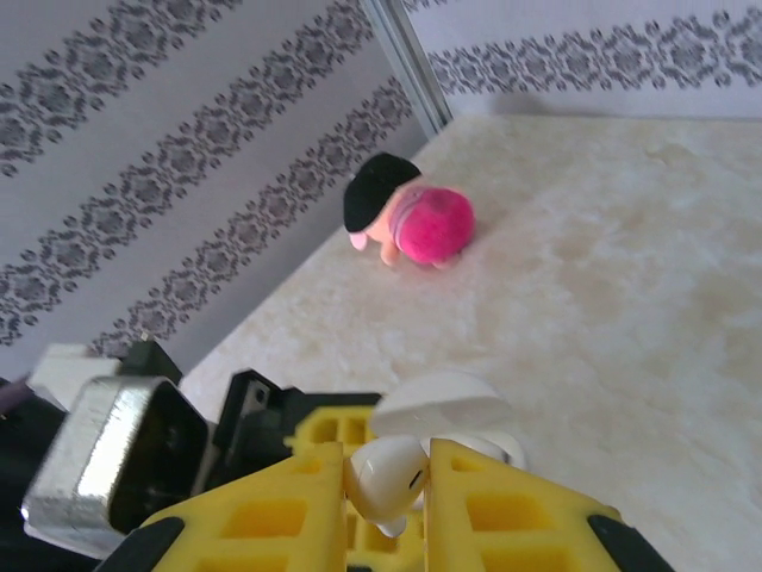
> If a printer prints this photo starting from its bottom edge, which of the white earbud at [387, 471] or the pink soft toy gets printed first?
the white earbud
> Which of the pink soft toy or the white earbud at [387, 471] would a wiper moving downward from the image's top border reach sooner?
the pink soft toy
